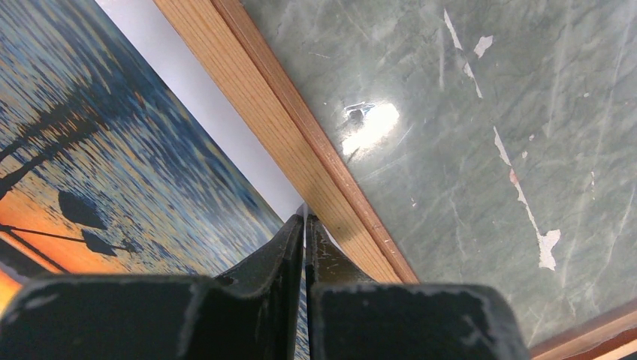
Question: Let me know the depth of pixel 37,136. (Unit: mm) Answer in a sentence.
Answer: Seen from the camera, pixel 37,136 lies at a depth of 120 mm.

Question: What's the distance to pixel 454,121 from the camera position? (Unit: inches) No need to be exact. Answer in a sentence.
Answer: Measured from the camera, pixel 454,121 is 6 in away.

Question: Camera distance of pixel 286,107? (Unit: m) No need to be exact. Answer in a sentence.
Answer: Along the camera's viewing axis, pixel 286,107 is 0.12 m out.

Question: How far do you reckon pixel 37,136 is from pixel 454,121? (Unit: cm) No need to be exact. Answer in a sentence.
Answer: The real-world distance between pixel 37,136 and pixel 454,121 is approximately 17 cm.

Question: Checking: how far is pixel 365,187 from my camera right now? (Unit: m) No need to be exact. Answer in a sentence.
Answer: Looking through the camera, pixel 365,187 is about 0.15 m away.

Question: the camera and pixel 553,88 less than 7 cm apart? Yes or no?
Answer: No.

